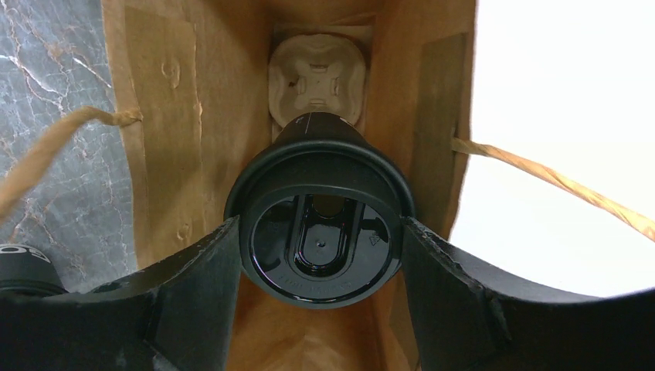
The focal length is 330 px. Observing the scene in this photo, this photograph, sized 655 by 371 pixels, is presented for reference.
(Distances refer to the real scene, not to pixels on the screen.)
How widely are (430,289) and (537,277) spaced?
21.70 inches

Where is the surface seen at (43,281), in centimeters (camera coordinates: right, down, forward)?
(-20.0, 6.7, 23.5)

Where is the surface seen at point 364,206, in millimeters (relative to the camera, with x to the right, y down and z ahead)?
(16, 8, 135)

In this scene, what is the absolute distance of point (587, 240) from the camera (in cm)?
52.4

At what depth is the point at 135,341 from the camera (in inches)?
2.36

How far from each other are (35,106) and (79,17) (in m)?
0.083

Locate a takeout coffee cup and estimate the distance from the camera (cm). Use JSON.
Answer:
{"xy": [320, 240], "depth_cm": 14.3}

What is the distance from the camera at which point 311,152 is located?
0.138 m

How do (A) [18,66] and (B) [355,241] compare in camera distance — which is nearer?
(B) [355,241]

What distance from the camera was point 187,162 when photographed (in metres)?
0.171

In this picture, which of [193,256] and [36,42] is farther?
[36,42]

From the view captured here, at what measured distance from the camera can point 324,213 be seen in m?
0.140

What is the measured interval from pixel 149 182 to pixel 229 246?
2.16 inches

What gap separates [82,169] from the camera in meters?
0.305

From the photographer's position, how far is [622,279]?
0.504 metres

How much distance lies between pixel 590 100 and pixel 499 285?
566 millimetres

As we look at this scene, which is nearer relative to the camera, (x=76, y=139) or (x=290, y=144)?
(x=290, y=144)

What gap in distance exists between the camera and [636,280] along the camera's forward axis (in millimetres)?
496
